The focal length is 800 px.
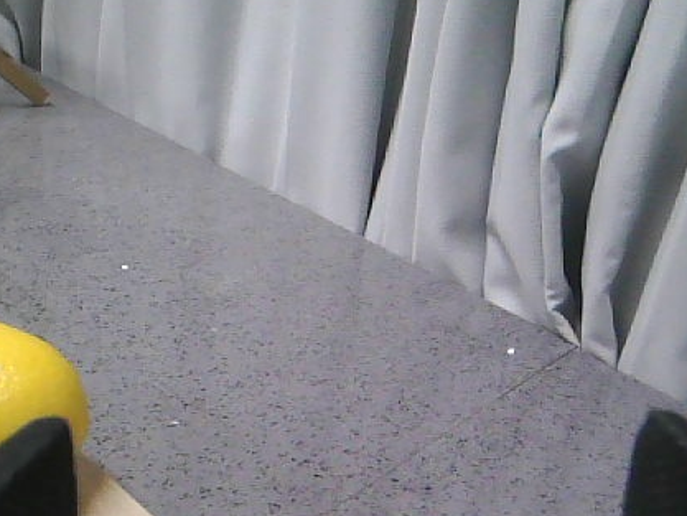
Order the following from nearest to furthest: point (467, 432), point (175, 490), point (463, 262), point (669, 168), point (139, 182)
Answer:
point (175, 490), point (467, 432), point (669, 168), point (463, 262), point (139, 182)

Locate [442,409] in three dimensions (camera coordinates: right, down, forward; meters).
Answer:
(0.057, 0.087, 0.462)

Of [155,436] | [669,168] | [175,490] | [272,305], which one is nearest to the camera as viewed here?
[175,490]

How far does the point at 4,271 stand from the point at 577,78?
0.380m

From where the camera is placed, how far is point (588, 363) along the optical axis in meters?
0.535

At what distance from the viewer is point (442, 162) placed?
0.584 metres

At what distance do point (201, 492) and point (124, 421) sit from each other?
0.063 metres

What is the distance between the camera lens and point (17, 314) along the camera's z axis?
19.04 inches

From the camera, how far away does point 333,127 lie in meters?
0.660

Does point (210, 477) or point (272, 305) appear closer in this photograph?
point (210, 477)

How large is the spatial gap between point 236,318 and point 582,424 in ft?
0.724

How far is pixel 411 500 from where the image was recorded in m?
0.389

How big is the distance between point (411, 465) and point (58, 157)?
0.461 meters

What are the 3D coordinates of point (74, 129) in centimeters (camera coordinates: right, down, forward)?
(-26.0, -12.4, 79.1)

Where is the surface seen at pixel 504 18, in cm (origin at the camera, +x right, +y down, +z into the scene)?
(10.9, -16.1, 54.2)

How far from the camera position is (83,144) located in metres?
0.758

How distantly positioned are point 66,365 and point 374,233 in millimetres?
371

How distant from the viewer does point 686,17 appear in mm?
445

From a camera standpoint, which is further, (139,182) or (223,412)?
(139,182)

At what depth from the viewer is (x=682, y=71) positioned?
0.457 metres

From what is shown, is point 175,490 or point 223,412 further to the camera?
point 223,412

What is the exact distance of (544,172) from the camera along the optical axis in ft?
1.690
